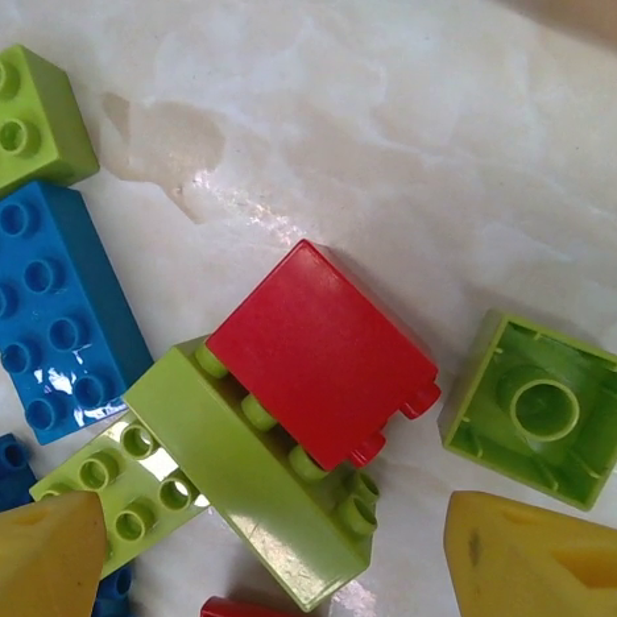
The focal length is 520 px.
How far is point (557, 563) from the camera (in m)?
0.065
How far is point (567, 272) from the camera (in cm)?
12.3
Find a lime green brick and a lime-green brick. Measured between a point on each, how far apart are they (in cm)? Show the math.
Lime green brick: pixel (305, 517), depth ~ 11.1 cm
Lime-green brick: pixel (9, 119), depth ~ 12.9 cm
Difference across the image ~ 11.8 cm
Depth difference = 12.9 - 11.1 = 1.8 cm
Distance = sqrt(difference across the image**2 + depth difference**2) = sqrt(11.8**2 + 1.8**2) = 11.9 cm
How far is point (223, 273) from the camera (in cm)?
14.3
